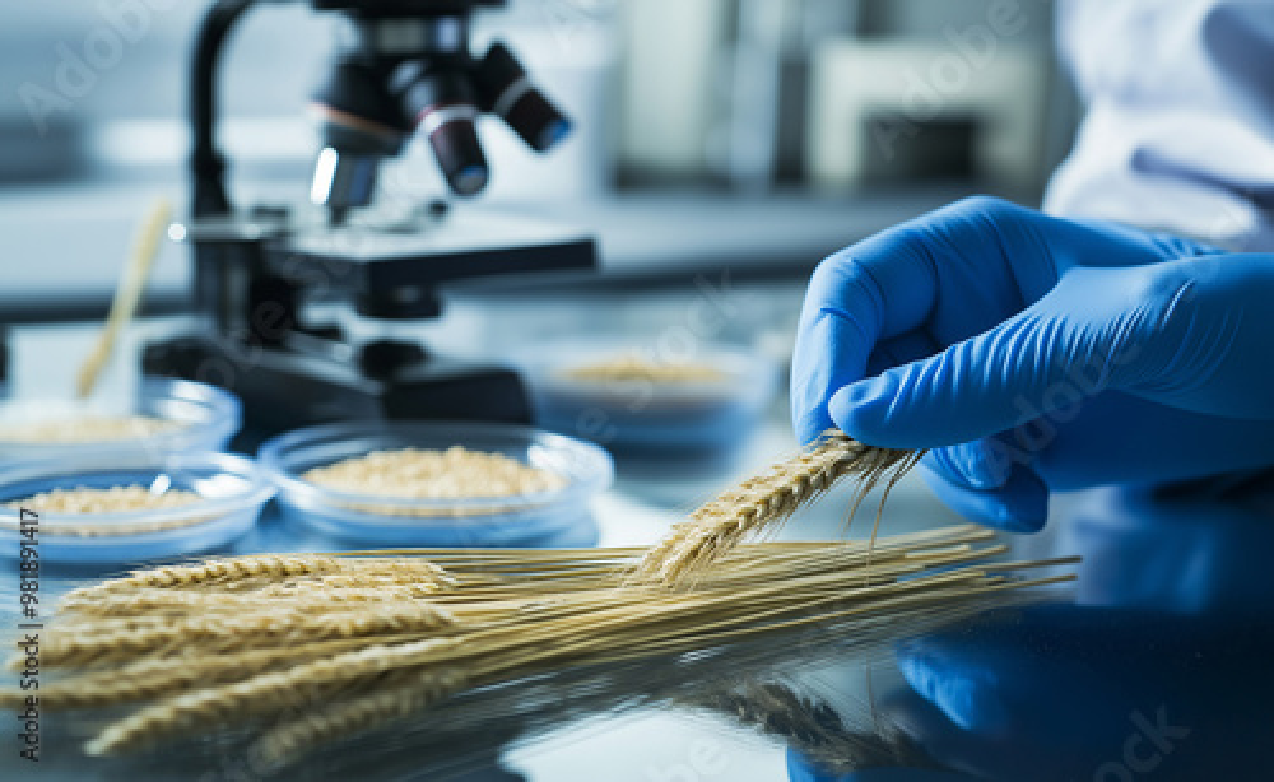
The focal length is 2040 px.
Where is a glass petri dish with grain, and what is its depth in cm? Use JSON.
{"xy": [434, 482], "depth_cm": 58.9}
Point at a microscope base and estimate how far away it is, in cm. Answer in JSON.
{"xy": [337, 388], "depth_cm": 65.6}
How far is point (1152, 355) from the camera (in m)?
0.517
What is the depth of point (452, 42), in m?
0.650
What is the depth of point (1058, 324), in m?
0.509
